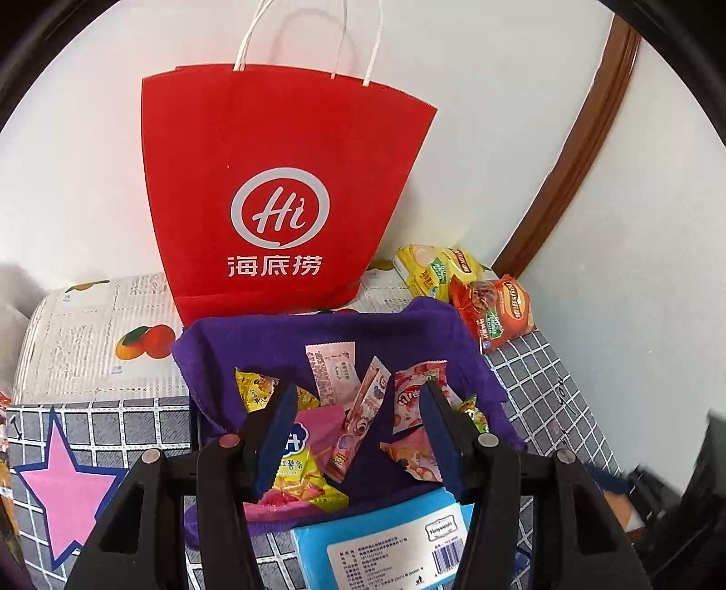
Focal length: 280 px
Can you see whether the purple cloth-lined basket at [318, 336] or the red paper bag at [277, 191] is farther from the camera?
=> the purple cloth-lined basket
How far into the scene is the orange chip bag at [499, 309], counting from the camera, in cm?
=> 39.0 centimetres
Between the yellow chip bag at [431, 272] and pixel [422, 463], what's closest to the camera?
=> pixel [422, 463]
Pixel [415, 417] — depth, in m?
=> 0.270 metres
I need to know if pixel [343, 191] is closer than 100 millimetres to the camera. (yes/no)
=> no
